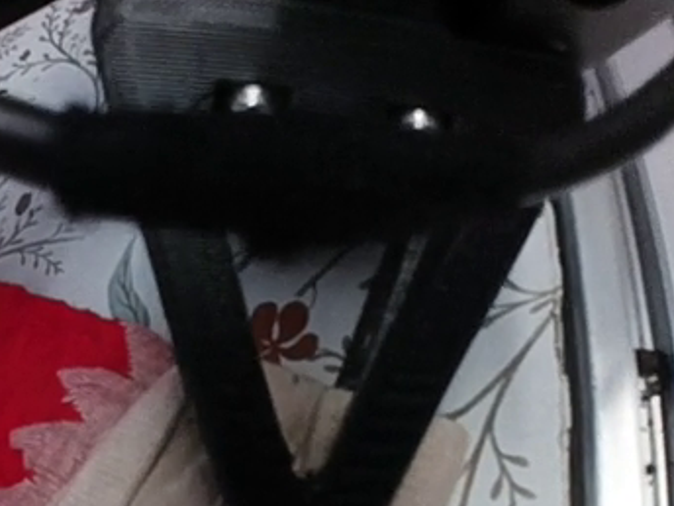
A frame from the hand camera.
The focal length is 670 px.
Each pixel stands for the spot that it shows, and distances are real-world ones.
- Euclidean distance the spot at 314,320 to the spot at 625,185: 2.9 inches.
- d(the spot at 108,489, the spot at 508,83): 3.5 inches.
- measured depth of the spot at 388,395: 3.4 inches.
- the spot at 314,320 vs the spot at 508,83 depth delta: 2.0 inches.
